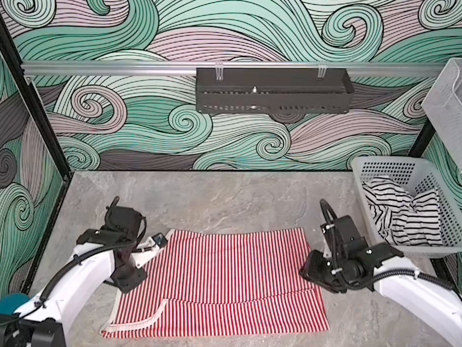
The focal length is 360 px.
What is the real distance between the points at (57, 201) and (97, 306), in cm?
46.6
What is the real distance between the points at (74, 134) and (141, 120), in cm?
22.7
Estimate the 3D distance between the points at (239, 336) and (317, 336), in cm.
19.2
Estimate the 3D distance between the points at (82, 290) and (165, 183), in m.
0.705
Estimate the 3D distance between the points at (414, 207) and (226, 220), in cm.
57.6
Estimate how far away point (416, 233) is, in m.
1.048
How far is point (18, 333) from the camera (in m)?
0.463
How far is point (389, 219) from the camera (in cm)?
106.1
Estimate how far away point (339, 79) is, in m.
0.972
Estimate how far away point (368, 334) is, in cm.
87.9
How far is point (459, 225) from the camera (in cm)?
98.6
